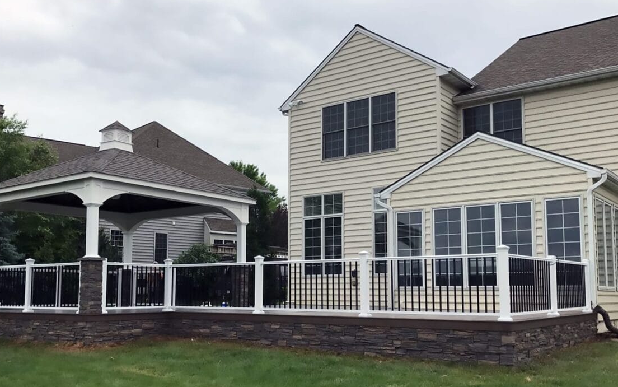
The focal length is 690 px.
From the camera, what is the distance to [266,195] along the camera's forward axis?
3057cm

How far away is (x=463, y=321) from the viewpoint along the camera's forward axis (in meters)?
9.64

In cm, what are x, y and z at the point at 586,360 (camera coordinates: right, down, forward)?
(390, 235, 976)

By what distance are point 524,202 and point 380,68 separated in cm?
595

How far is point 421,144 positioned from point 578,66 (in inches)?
151

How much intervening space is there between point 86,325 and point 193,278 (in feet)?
7.64

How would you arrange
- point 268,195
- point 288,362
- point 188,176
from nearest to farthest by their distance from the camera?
point 288,362 → point 188,176 → point 268,195

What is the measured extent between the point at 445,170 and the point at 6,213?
58.8 ft

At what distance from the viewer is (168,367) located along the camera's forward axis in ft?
32.9

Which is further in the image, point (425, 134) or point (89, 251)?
point (425, 134)

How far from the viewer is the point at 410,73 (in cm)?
1666

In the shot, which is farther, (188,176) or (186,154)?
(186,154)

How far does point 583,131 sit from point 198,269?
28.4ft

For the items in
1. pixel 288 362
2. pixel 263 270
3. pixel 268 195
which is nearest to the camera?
pixel 288 362

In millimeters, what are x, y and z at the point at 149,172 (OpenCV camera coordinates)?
(-3308, -442, 14329)

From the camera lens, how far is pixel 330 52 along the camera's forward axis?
1804 centimetres

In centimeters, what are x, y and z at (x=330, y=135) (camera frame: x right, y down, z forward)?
(56, -151, 1808)

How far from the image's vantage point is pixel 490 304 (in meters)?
13.0

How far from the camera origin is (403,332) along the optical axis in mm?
10232

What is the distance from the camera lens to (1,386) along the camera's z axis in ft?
28.5

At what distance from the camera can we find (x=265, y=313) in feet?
39.5

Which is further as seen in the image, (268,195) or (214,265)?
(268,195)

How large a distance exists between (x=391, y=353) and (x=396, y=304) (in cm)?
383
